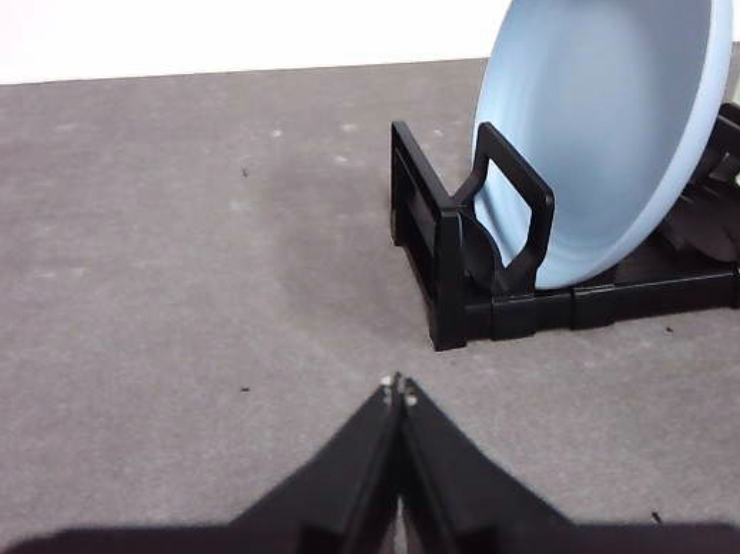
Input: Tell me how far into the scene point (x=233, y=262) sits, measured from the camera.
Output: 39.8 cm
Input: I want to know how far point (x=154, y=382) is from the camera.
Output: 31.1 cm
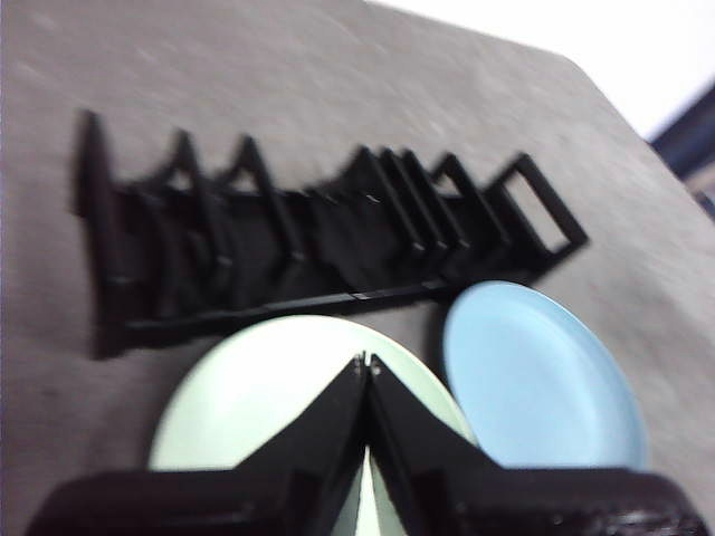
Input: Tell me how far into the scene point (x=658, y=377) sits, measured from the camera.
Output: 52.6 cm
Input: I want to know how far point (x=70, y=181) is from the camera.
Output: 34.7 cm
